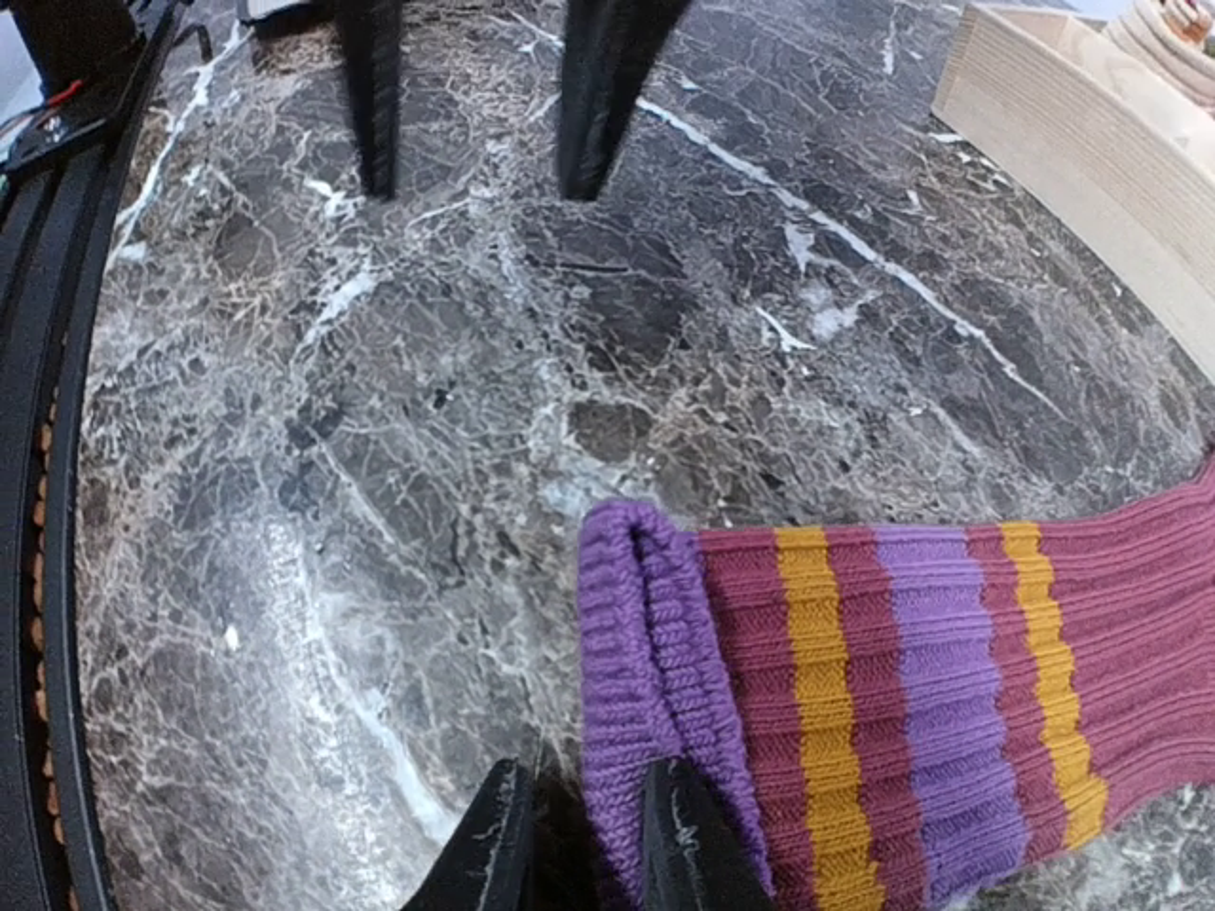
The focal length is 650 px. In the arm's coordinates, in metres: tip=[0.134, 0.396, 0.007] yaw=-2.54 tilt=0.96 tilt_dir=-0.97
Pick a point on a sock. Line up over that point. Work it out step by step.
Sock: at (917, 710)
Where the gripper would land: (592, 786)
Error right in the picture ≈ 0.057 m
Error up in the picture ≈ 0.008 m
Picture right, in the arm's axes = (cos(yaw), sin(yaw)) = (cos(-2.54), sin(-2.54)) = (-0.824, -0.566)
Picture up, in the arm's axes = (-sin(yaw), cos(yaw)) = (0.566, -0.824)
Move = error right × picture right + error up × picture up = 0.057 × (-0.824, -0.566) + 0.008 × (0.566, -0.824) = (-0.042, -0.039) m
Target = tip + move = (0.134, 0.396) + (-0.042, -0.039) = (0.092, 0.357) m
Distance to move = √((-0.042)² + (-0.039)²) = 0.057 m
Lined up to begin with (within 0.02 m)? 0.057 ≥ 0.02, so no
